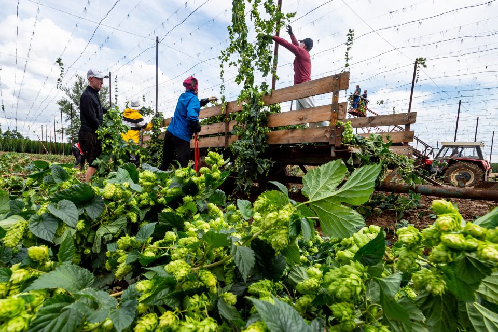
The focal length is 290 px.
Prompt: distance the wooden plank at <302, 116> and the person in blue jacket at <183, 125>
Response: About 1.90 metres.

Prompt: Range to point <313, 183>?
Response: About 1.27 metres.

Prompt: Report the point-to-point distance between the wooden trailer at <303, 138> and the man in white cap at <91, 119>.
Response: About 3.10 metres.

